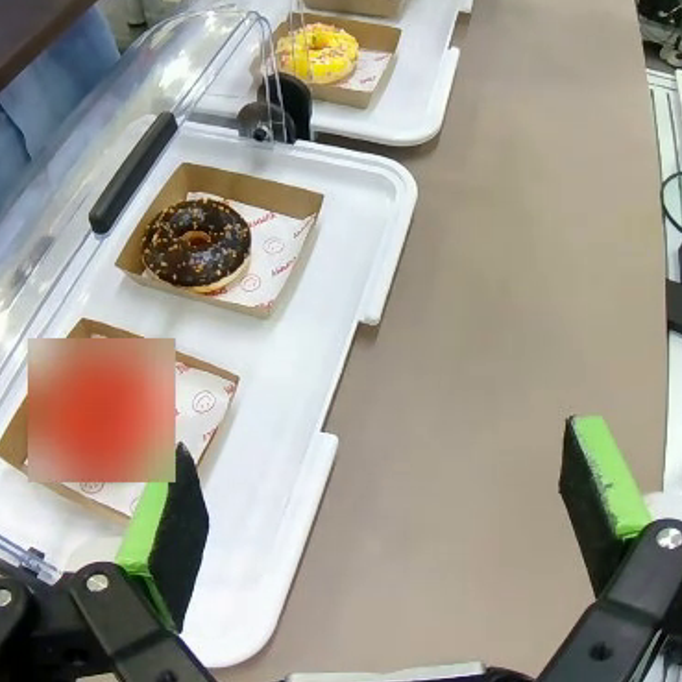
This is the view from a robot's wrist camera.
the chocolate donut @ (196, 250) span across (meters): 0.09
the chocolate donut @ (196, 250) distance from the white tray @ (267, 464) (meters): 0.19
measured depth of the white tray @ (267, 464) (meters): 0.45
